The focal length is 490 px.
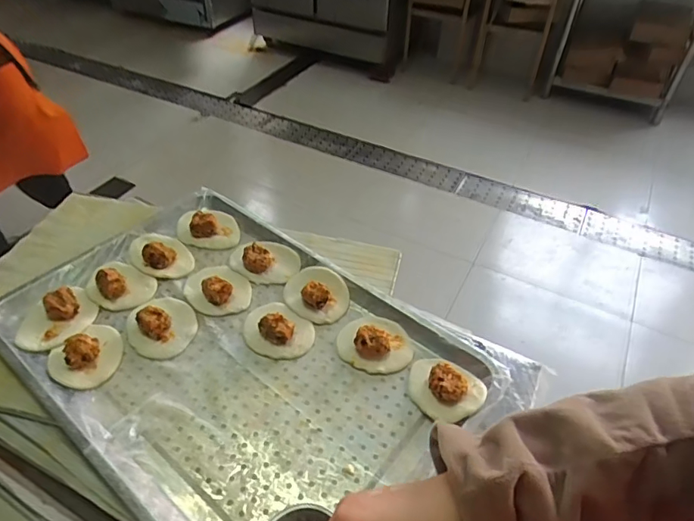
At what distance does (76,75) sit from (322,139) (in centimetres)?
118.4

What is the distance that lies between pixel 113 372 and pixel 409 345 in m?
0.37

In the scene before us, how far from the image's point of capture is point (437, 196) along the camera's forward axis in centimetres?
219.1

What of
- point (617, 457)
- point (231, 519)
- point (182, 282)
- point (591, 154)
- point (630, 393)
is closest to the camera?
point (617, 457)

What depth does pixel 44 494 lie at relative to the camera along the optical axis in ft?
1.97

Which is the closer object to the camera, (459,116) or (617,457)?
(617,457)

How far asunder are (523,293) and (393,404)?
1395 mm

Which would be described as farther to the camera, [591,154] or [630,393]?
[591,154]

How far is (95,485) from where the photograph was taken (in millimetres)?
513

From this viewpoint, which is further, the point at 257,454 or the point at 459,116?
the point at 459,116

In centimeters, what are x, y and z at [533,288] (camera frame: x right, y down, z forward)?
(71.2, 10.6, 186.7)

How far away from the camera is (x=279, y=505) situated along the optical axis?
50.1 cm

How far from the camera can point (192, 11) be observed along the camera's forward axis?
92.29 inches

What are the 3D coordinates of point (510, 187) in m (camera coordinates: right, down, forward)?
(0.756, -0.338, 2.259)

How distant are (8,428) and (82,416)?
0.09m

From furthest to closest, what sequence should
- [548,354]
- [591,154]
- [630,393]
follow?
[591,154] > [548,354] > [630,393]

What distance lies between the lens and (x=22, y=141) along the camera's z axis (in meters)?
1.24

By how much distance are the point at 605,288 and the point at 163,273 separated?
166.4 cm

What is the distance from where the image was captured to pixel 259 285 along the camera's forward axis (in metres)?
0.70

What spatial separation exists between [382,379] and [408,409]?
5.1 centimetres

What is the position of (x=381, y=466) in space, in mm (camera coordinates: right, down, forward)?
(37, 225, 533)

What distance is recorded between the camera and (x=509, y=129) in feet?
8.03

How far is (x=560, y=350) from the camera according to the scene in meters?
1.66
